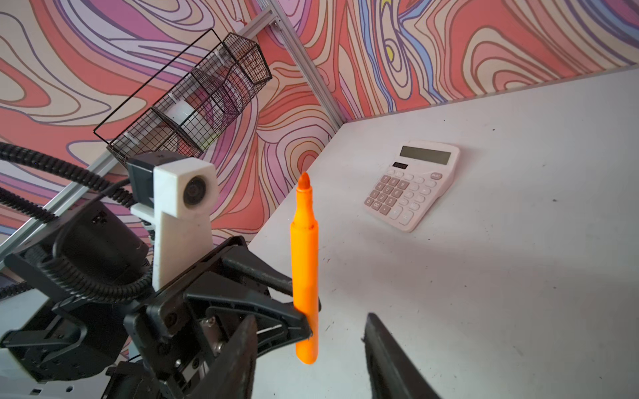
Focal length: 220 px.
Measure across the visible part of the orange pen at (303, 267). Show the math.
Physical size ≈ 1.4 cm
Edge pixels: (292, 268), (317, 267)
Size in pixels = √((317 - 292)² + (268 - 267)²) = 25 px
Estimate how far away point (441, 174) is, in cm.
34.3
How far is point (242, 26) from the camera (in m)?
0.62
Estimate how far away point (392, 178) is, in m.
0.41
